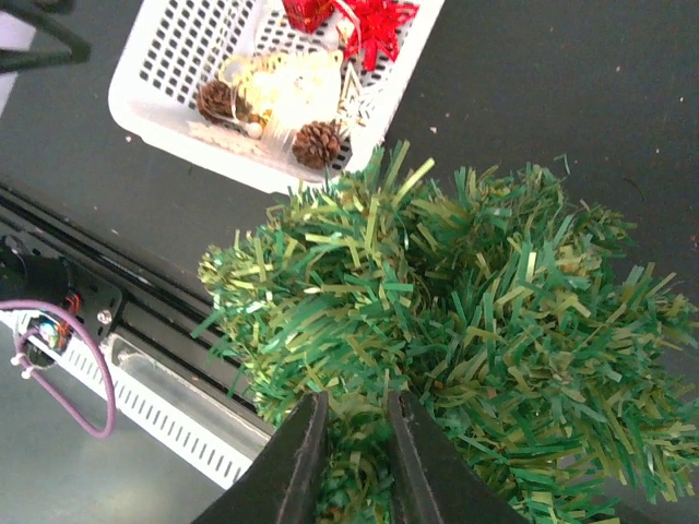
Where along the depth axis is point (182, 278), counting from the camera? Round it. Answer in a sentence. Answer: Relative to the camera, point (182, 278) sits at a depth of 47 cm.
Compute the depth of point (597, 21) in camera coordinates. Round it. Answer in a sentence. Answer: The depth of point (597, 21) is 36 cm.
How much distance lies between point (500, 52) and point (182, 278), point to point? Round it. Answer in a sentence. Answer: The Euclidean distance from point (500, 52) to point (182, 278) measures 39 cm.
